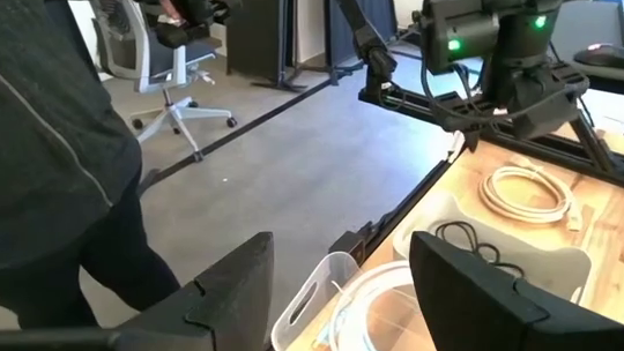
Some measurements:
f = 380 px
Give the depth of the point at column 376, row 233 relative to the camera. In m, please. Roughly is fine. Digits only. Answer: 0.6
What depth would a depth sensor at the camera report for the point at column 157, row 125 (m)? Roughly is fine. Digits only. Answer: 2.2
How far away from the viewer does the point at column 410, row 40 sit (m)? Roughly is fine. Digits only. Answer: 3.4
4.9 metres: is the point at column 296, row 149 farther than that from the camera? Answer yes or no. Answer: No.
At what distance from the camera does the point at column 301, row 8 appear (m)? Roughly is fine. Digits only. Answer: 2.8
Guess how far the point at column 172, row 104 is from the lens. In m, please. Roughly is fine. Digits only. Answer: 2.2
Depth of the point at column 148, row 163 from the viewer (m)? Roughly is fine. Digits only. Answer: 2.1
